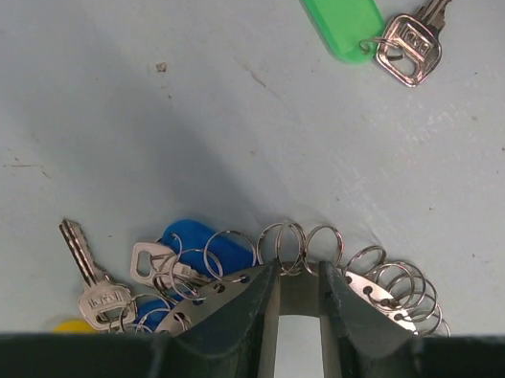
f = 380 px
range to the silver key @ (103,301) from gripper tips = 9.3cm
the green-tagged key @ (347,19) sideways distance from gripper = right by 1.9cm
